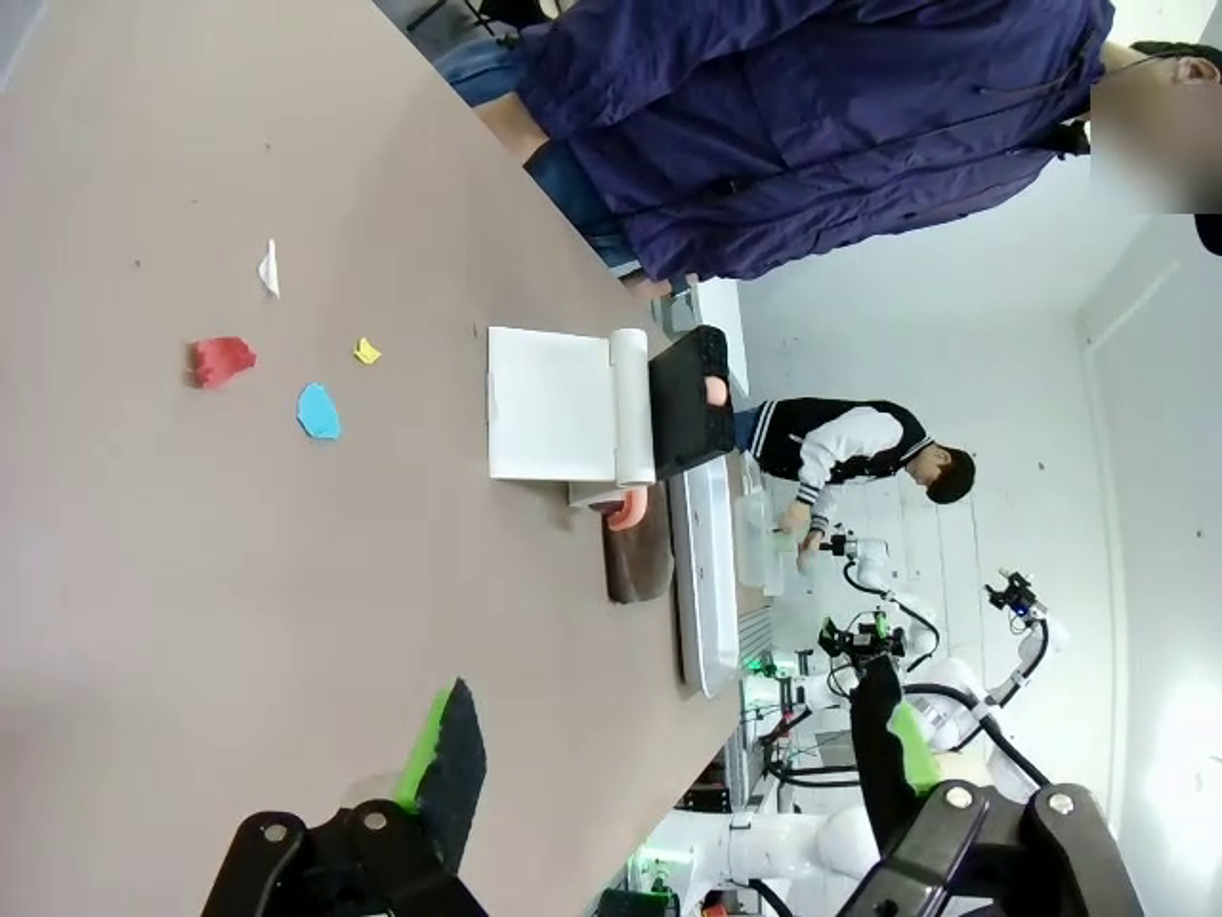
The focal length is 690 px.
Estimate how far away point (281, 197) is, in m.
0.270
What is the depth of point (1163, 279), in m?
2.380
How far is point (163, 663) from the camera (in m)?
0.194
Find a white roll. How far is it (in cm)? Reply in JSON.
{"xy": [631, 344], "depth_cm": 46.8}
